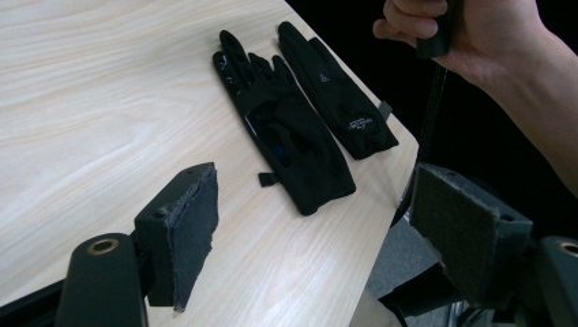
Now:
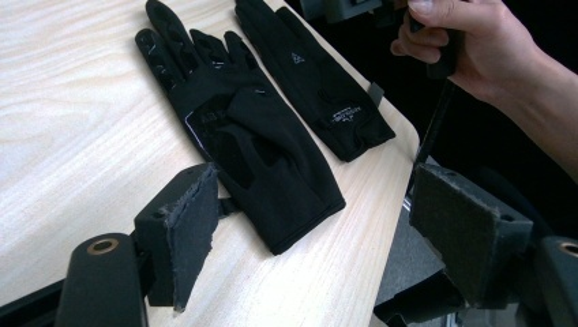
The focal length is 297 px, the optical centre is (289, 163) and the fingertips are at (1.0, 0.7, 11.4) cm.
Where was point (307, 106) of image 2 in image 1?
[330, 115]
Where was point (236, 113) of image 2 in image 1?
[279, 115]
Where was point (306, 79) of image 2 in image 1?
[330, 94]
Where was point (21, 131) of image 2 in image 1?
[147, 115]
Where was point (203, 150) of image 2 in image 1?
[257, 138]
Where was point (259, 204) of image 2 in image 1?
[294, 179]
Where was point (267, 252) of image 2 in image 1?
[298, 213]
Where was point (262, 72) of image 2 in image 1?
[297, 87]
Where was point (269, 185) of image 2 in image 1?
[301, 167]
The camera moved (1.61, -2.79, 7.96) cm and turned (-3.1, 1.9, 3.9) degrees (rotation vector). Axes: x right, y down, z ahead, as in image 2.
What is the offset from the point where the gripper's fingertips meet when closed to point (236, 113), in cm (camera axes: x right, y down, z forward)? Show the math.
Same point in image 1: (279, 115)
Lens distortion: small
Corrected for the turn = (279, 115) rotated by (3.1, -1.9, -3.9) degrees = (265, 99)
Shift in x = 265 − 236 = 29 px
Pixels from centre = 265 − 289 = -24 px
Depth = (focal length × move right − pixels from centre × move ahead) / shift = (297 × 1.61 − (-24) × 7.96) / 29 = (478.17 − (-191.04)) / 29 = 669.21 / 29 = 23.1 cm
Right of the camera = (x − centre x) × depth / focal length = (236 − 289) × 23.1 / 297 = -4.1 cm
Down from the camera = (y − centre y) × depth / focal length = (113 − 163) × 23.1 / 297 = -3.9 cm
From the fingertips = (right, down, depth) − fingertips = (-4.1, -3.9, 23.1) − (1.0, 0.7, 11.4) = (-5.1, -4.6, 11.7) cm
Between the fingers? no
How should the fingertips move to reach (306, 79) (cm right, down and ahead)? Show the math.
Same point in image 1: (330, 94)
Lens distortion: small
Corrected for the turn = (330, 94) rotated by (3.1, -1.9, -3.9) degrees = (315, 75)
Shift in x = 315 − 306 = 9 px, too small to triangulate
Depth by eye ≈ 29.2 cm
Right of the camera = (x − centre x) × depth / focal length = (306 − 289) × 29.2 / 297 = 1.7 cm
Down from the camera = (y − centre y) × depth / focal length = (79 − 163) × 29.2 / 297 = -8.3 cm
From the fingertips = (right, down, depth) − fingertips = (1.7, -8.3, 29.2) − (1.0, 0.7, 11.4) = (0.7, -9.0, 17.8) cm
Between the fingers? no
